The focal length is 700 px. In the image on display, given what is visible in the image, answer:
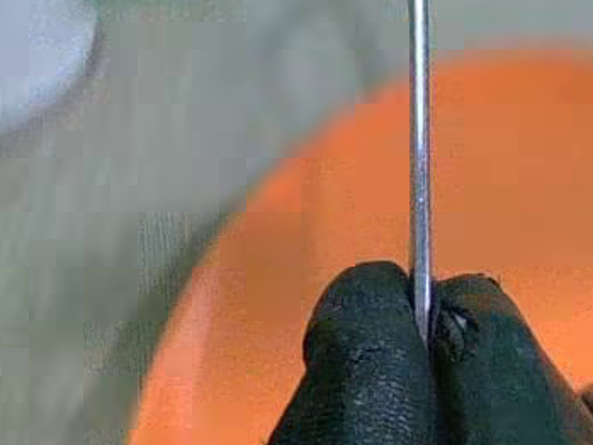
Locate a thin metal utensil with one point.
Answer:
(420,87)

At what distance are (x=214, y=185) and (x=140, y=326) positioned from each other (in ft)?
0.16

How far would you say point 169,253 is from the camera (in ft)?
0.64

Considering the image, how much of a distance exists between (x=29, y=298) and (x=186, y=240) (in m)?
0.04

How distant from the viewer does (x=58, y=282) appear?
0.19 meters

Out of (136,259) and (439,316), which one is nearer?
(439,316)

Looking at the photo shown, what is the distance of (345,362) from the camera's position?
0.223ft

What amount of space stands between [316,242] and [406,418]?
0.415ft

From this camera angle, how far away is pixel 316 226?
192 mm

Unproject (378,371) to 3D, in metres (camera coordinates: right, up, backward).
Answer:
(0.008, -0.014, -0.067)

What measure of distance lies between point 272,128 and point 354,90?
0.03m

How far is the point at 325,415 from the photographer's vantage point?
6.3cm

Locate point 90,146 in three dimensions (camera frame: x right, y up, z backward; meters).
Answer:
(-0.064, 0.023, -0.223)

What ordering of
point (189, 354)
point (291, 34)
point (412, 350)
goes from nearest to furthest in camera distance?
point (412, 350) → point (189, 354) → point (291, 34)

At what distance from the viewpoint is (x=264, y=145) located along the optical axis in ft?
0.72

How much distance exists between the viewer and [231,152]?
220 millimetres

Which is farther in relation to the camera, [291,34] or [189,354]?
[291,34]

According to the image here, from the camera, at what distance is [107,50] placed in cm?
25.3
